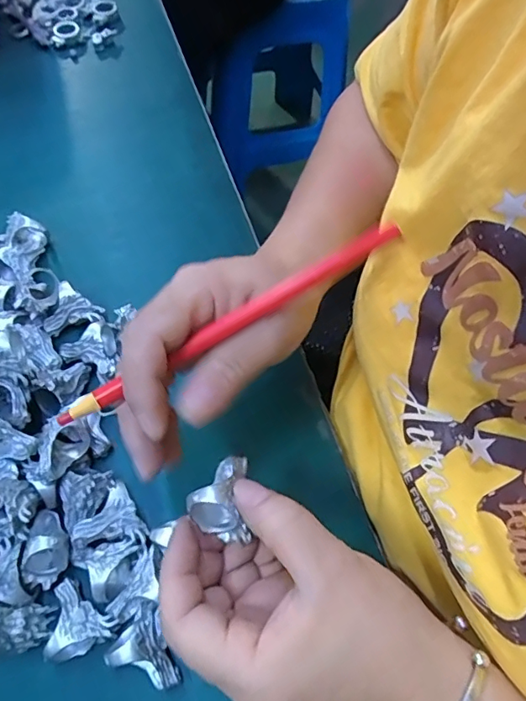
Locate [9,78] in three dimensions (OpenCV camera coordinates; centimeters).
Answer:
(-23.9, -25.6, 47.1)

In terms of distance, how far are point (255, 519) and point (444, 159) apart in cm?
16.3

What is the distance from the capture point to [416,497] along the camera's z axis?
22.3cm

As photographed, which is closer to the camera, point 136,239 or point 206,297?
point 206,297

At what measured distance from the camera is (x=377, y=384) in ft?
0.817

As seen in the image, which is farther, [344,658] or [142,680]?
[142,680]

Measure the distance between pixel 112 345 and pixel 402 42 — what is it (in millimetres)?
246

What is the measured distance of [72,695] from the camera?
0.821ft

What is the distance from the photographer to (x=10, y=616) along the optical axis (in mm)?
249

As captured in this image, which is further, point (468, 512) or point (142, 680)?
point (142, 680)

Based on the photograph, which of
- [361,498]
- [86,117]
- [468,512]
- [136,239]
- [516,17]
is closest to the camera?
[516,17]

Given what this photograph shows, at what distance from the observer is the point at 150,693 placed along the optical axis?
25.6 centimetres

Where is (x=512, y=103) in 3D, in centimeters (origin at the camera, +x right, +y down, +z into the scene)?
(8.3, -8.2, 16.6)

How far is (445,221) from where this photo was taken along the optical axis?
0.203 metres

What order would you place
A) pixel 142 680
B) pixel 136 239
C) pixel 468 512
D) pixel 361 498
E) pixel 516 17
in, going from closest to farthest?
1. pixel 516 17
2. pixel 468 512
3. pixel 142 680
4. pixel 361 498
5. pixel 136 239

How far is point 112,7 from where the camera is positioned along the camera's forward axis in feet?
1.624

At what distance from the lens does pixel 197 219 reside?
40.0 centimetres

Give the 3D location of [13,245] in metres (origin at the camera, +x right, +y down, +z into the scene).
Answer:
(-0.182, -0.077, 0.364)

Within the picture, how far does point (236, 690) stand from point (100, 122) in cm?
44.7

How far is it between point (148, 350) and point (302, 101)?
57.35 inches

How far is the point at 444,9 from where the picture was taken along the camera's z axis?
20.5cm

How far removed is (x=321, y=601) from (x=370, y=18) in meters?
2.093

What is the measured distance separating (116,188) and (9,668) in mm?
342
